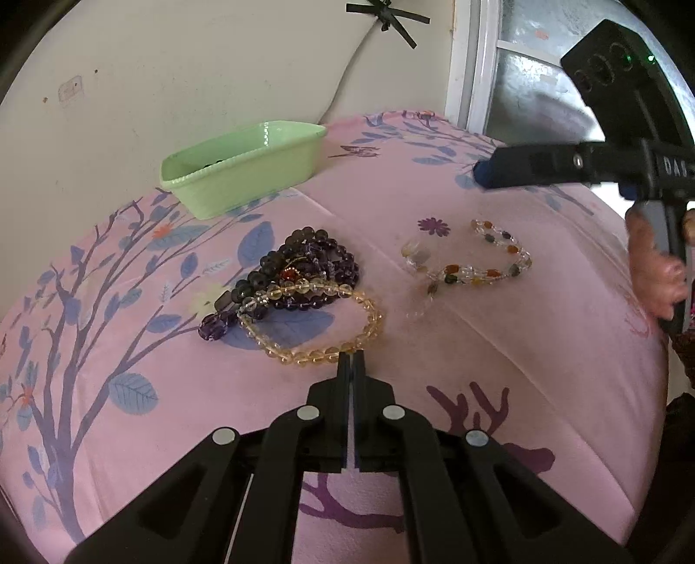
In this picture, how far from the camera is the pink floral-print bedsheet @ <500, 347>? Answer: The pink floral-print bedsheet @ <500, 347> sits about 133 millimetres away.
Give me the direct distance from the point at <483, 384> to the point at <386, 104>. Answer: Just about 543 millimetres.
Which is nearer to the camera, would you say: the point at <386, 104> or the point at <337, 300>? Answer: The nearer one is the point at <337, 300>.
Tell me the distance from the camera to the point at <483, 384>. Answer: 120 millimetres.
Checking: how far is the point at <150, 144> from my camera right now? Answer: The depth is 236 millimetres.
Say which is more distant from the camera: the point at <124, 273> or the point at <199, 382>. Answer: I'd go with the point at <124, 273>.
the depth at the point at <462, 251>? Answer: 186 millimetres.
